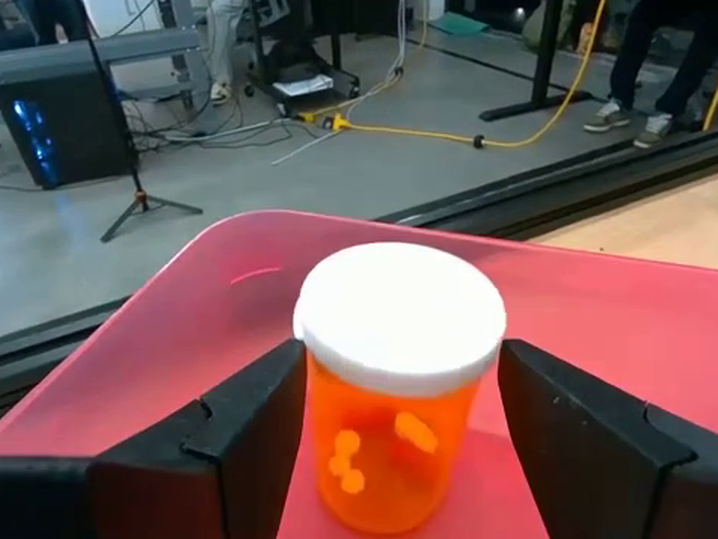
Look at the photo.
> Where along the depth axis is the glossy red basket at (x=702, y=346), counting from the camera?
13cm
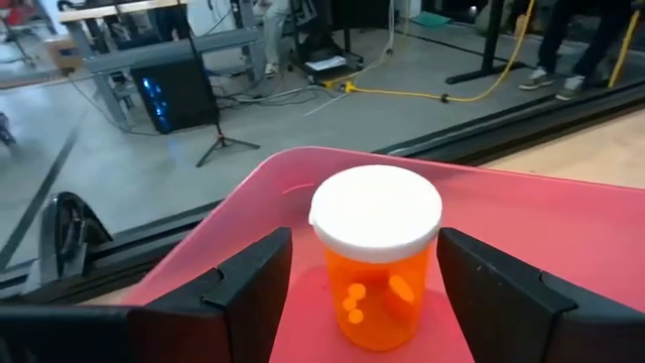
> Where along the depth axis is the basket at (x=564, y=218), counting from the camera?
12cm
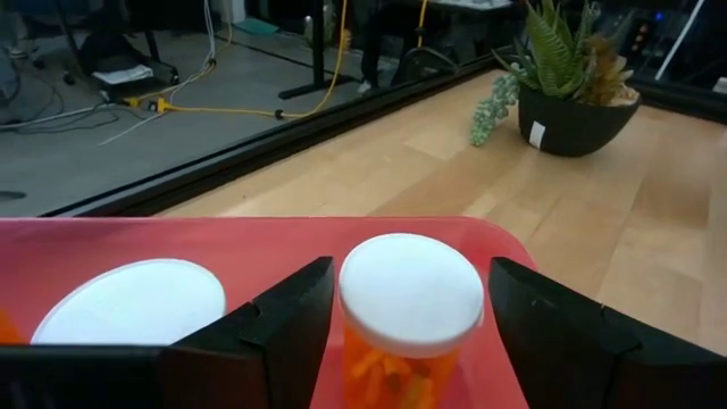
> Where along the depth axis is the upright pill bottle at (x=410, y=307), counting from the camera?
10cm
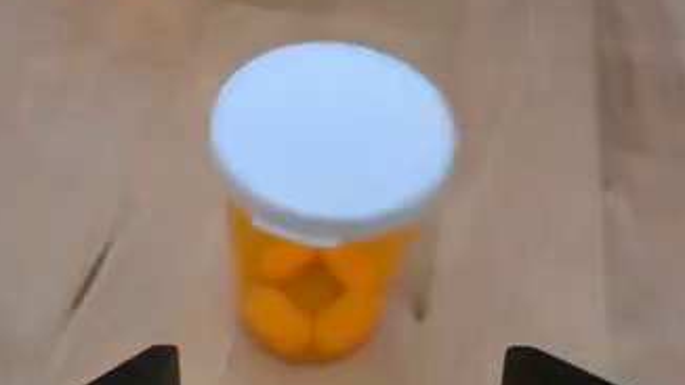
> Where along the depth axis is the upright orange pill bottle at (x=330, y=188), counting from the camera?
11cm
